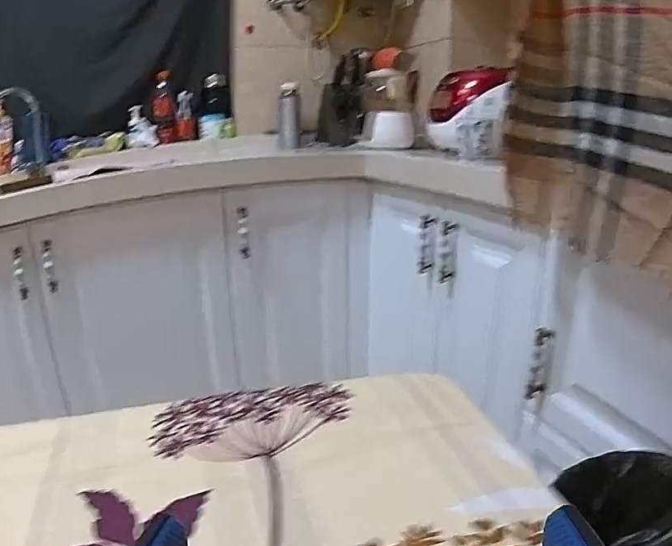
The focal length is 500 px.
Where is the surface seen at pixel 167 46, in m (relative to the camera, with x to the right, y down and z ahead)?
(-0.550, -0.772, 1.480)

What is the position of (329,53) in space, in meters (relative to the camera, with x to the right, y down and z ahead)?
(-0.031, -0.754, 1.595)

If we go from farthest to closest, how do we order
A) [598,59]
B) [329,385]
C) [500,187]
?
1. [500,187]
2. [598,59]
3. [329,385]

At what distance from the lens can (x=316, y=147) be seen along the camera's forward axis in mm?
1532

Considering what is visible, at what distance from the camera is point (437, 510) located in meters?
0.281

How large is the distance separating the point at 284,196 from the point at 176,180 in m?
0.251

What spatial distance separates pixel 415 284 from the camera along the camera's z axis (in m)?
1.067

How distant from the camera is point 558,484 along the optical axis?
40.2 cm

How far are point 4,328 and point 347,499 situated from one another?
3.244ft

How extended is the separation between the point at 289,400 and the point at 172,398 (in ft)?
2.775

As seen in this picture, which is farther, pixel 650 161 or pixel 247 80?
pixel 247 80

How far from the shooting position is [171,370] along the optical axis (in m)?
1.138

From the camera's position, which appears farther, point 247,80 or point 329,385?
point 247,80

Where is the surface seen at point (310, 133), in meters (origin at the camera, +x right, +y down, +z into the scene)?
(-0.089, -0.478, 1.663)

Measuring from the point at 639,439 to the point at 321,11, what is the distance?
61.90 inches

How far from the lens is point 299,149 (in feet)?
4.870

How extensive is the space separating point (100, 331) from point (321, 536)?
36.93 inches

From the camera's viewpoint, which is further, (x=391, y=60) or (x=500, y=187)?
(x=391, y=60)

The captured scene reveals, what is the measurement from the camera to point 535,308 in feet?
2.406

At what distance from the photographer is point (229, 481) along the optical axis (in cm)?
31.6

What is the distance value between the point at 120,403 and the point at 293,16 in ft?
4.280

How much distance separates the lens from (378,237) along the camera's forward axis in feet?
3.933

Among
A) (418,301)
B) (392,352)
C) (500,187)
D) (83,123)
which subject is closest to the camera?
(500,187)
